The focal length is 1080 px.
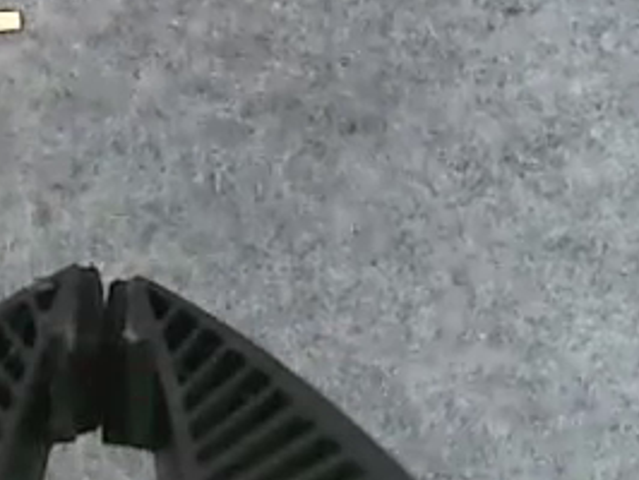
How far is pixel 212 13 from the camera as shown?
26.6 centimetres

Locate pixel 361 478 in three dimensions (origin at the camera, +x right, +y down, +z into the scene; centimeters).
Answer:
(0.4, 2.1, 10.0)

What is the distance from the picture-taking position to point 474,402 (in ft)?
0.885

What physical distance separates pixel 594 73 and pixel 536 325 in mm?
68

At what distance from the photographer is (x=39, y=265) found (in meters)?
0.247

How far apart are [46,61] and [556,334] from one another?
141 millimetres

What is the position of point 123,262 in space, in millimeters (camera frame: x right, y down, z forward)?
(-46, 6, 252)

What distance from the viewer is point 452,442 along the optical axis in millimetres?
267

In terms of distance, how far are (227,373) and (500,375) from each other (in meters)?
0.163

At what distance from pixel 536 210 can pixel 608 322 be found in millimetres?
32

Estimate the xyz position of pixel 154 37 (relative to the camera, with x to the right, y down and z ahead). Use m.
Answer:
(-0.040, -0.050, 0.262)

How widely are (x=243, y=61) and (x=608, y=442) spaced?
0.417 ft

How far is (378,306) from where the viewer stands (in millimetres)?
267

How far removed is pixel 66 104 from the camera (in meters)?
0.254

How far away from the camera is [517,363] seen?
10.79 inches

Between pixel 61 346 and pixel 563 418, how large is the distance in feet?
0.597

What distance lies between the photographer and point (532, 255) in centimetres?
27.9

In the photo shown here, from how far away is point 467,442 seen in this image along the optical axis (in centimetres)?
26.8
